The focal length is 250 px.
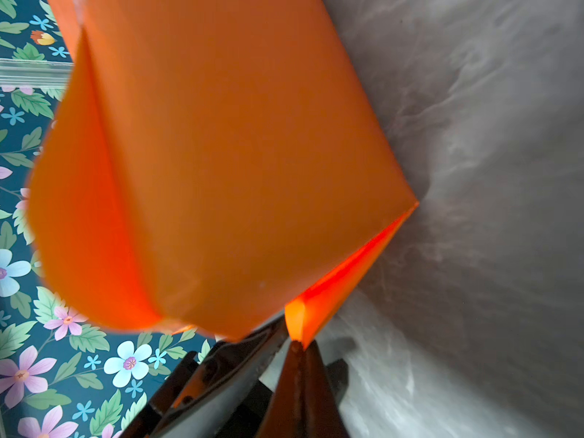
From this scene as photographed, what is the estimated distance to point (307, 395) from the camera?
0.224 feet

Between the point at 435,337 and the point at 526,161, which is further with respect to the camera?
the point at 435,337

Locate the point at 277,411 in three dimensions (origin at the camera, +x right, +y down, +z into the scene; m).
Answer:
(-0.004, 0.047, 0.065)

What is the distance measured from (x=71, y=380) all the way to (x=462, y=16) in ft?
2.637

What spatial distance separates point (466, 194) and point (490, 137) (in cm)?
1.5

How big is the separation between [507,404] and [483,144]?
7.2cm

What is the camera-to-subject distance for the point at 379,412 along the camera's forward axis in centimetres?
12.6

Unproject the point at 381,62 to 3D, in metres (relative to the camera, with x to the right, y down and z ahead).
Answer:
(0.031, -0.050, 0.082)

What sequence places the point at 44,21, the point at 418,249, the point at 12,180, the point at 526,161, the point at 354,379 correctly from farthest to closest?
the point at 12,180 → the point at 44,21 → the point at 354,379 → the point at 418,249 → the point at 526,161

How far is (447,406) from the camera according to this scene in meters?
0.091

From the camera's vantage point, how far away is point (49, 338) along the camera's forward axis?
0.538 meters

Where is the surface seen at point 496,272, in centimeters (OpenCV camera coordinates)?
(5.7, 1.4, 6.7)

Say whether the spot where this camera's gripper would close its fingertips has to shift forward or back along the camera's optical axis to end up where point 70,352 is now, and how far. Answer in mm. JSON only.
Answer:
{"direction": "forward", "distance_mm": 456}

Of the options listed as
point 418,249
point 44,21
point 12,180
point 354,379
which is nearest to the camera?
point 418,249

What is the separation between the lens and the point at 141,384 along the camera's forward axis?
61.0 centimetres

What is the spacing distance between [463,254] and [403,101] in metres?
0.049

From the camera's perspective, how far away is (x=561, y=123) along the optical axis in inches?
1.99

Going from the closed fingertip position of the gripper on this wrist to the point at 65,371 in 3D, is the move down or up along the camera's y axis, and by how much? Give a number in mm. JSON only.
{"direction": "down", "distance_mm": 257}

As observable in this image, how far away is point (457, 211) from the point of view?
0.072m

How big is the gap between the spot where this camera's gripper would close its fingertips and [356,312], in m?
0.040

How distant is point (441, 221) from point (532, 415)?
55mm

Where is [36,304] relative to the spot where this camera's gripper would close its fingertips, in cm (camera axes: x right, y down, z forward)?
(-54.3, 12.0, 43.9)

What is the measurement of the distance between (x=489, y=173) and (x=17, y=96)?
86.8cm

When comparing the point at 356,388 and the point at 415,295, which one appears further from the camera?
the point at 356,388

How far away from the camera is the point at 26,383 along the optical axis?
0.513 metres

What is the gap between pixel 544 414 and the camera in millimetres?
65
